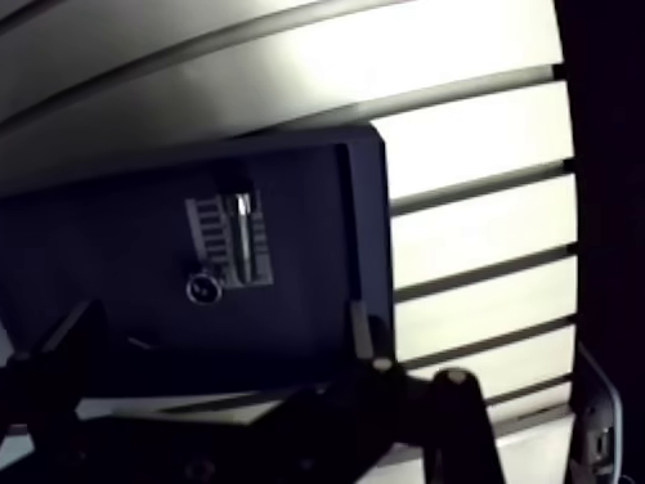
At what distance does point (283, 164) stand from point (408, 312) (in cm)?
10.8

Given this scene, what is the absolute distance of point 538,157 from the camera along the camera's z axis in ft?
0.756

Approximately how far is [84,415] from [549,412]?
322 millimetres

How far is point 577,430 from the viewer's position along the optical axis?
0.318 metres

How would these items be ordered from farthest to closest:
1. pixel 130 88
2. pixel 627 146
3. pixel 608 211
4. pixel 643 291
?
1. pixel 643 291
2. pixel 608 211
3. pixel 627 146
4. pixel 130 88

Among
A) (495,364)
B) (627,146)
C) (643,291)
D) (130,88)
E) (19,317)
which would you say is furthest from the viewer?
(643,291)

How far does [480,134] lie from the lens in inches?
8.90

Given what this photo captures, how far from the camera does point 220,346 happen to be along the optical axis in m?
0.264

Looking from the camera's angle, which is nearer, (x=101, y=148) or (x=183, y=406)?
(x=101, y=148)

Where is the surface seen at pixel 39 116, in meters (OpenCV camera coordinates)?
(-0.144, -0.065, 0.216)

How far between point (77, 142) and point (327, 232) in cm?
13.2

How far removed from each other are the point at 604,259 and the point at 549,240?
127.5 centimetres

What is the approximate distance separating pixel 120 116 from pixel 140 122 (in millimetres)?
11

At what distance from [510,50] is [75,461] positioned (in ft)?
0.752

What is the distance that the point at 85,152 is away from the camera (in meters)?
0.221

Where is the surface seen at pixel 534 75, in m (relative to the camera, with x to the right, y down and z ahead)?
(0.106, -0.084, 0.220)

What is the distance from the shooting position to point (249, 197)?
21.7 centimetres

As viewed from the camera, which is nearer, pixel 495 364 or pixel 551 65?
pixel 551 65

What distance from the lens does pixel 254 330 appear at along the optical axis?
0.852ft

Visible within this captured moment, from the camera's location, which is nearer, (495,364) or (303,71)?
(303,71)

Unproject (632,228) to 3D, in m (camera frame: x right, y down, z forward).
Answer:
(0.931, -0.046, 1.269)

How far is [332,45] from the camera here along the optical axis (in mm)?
207

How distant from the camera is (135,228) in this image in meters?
0.233
